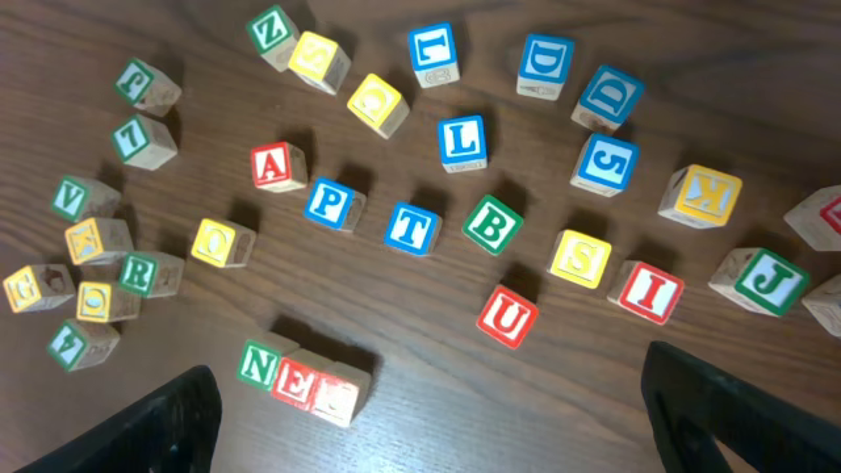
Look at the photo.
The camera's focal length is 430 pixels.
If you numbered the blue block located at x=413, y=225 and the yellow block located at x=580, y=262 from left to right, which would get number 1: the blue block located at x=413, y=225 or the yellow block located at x=580, y=262? Answer: the blue block
If the blue block located at x=413, y=225 started tipping sideways toward the yellow block located at x=580, y=262, which side of the blue block located at x=413, y=225, right or left as the camera sees it, would need a brace? Answer: right
